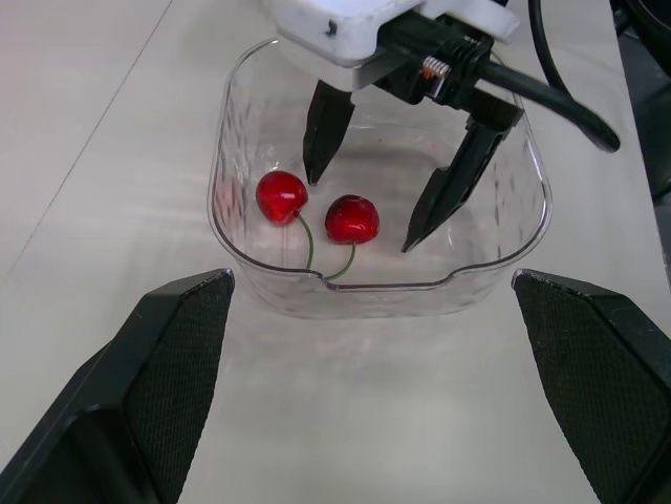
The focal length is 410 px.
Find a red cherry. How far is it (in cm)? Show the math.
Location: (280, 189)
Endpoints: (262, 178), (298, 214)
Apparent size = √((298 − 262)² + (214 − 178)²) = 51 px
True size ≈ 3.0 cm
Distance = focal length × true size ÷ apparent size = 410 × 3.0 ÷ 51 = 24.1 cm
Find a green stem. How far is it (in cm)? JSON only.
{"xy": [350, 261], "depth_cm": 24.6}
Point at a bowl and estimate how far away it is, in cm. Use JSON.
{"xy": [396, 141], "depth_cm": 28.9}
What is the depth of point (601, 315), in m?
0.070
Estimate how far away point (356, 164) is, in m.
0.279
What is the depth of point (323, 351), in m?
0.222
